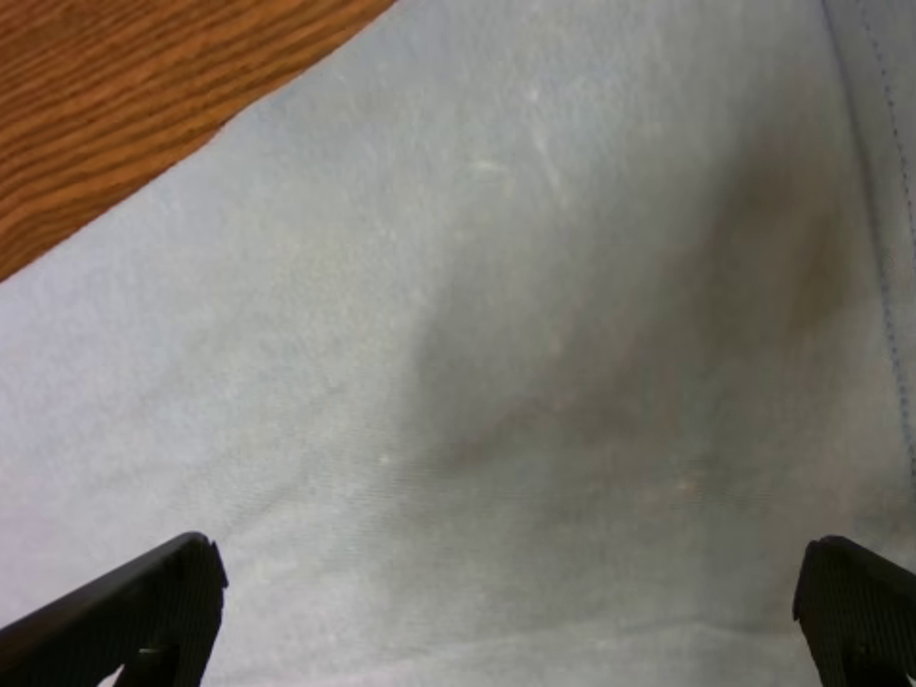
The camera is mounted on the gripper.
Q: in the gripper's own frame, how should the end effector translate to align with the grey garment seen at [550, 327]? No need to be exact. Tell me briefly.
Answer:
Correction is 9 millimeters to the right and 14 millimeters up.
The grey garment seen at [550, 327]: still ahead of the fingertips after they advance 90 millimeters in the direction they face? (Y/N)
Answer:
N
